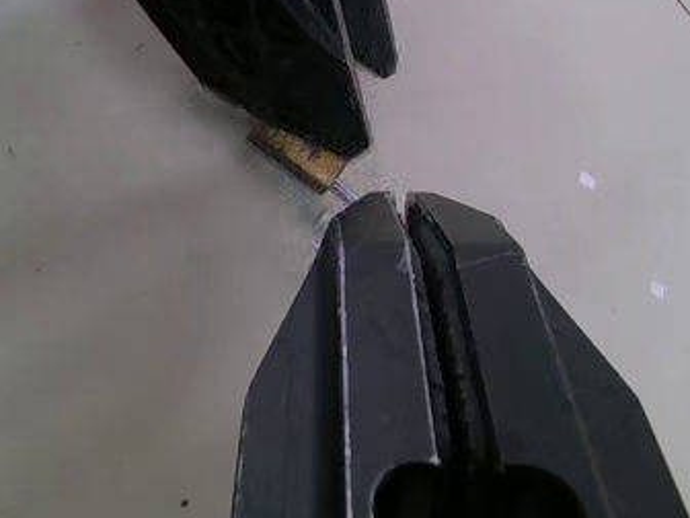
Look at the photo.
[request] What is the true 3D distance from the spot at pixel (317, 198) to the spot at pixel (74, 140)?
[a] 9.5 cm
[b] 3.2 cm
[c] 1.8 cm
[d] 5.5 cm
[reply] [d]
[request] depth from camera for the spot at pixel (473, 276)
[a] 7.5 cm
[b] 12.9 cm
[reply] [a]
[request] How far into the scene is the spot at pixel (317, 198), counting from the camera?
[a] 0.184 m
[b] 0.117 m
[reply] [a]
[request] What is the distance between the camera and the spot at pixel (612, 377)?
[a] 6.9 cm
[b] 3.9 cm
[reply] [a]
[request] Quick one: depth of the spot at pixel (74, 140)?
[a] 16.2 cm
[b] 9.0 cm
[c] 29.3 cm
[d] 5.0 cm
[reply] [a]
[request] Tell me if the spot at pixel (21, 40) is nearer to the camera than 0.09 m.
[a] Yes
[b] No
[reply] [b]
